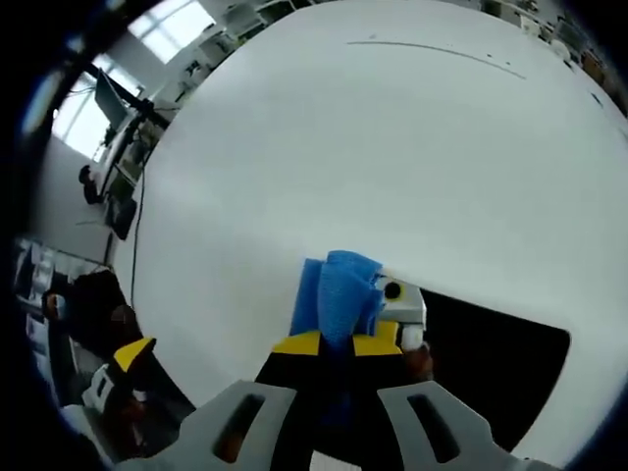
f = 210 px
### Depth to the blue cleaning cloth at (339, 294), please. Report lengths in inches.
4.0in

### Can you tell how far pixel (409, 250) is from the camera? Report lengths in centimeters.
13.6cm

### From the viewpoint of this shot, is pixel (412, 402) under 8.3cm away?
yes

